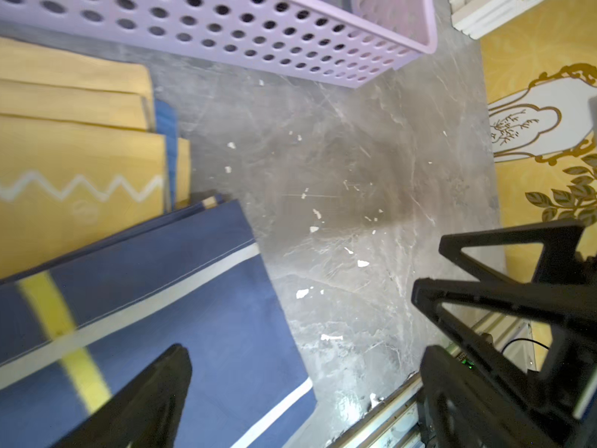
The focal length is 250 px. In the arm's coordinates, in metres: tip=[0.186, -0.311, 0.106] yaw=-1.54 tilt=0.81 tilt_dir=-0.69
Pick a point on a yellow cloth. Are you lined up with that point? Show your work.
Yellow cloth: pixel (92, 105)
Spot straight below the gripper: (226, 309)
Offset right in the image: about -0.077 m
Offset up in the image: about 0.112 m
Image right, in the arm's axes = (cos(yaw), sin(yaw)) = (cos(-1.54), sin(-1.54)) = (0.031, -1.000)
Image up, in the arm's axes = (-sin(yaw), cos(yaw)) = (1.000, 0.031)
Move = offset right * image right + offset up * image up = -0.077 * (0.031, -1.000) + 0.112 * (1.000, 0.031) = (0.110, 0.080) m
Goal = tip + move = (0.186, -0.311) + (0.110, 0.080) = (0.296, -0.231) m
Distance to move = sqrt(0.110^2 + 0.080^2) = 0.136 m
Lined up (within 0.02 m)? 0.136 >= 0.02, so no
